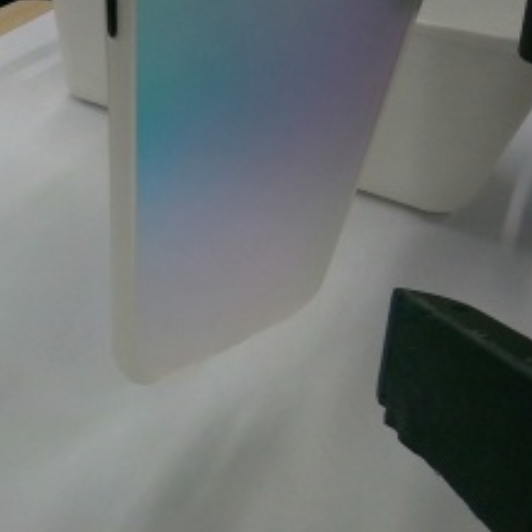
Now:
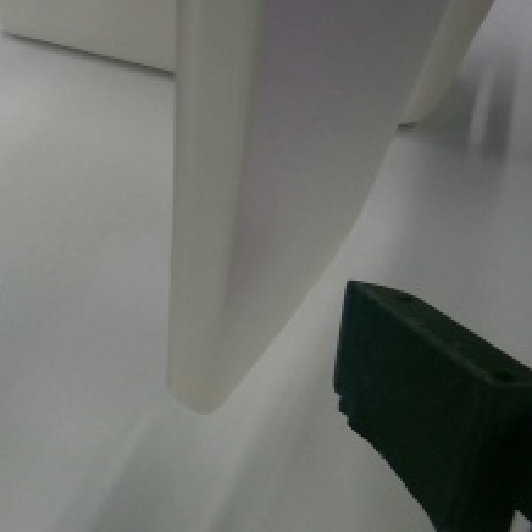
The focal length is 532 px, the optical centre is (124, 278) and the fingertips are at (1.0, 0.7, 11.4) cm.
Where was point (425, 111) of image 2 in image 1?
[459, 200]
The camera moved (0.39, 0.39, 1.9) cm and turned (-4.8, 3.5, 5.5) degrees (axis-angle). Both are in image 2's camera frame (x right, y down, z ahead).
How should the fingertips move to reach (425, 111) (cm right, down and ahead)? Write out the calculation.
In image 1: (459, 200)
Lens distortion: small, but the point shifts too little to triangulate reliably
Estimated depth ~ 25.2 cm
Right of the camera ~ 14.4 cm
Down from the camera ~ -8.0 cm
Offset = (right, down, depth) - fingertips = (14.4, -8.0, 25.2) - (1.0, 0.7, 11.4) = (13.4, -8.7, 13.8) cm
Between the fingers? no
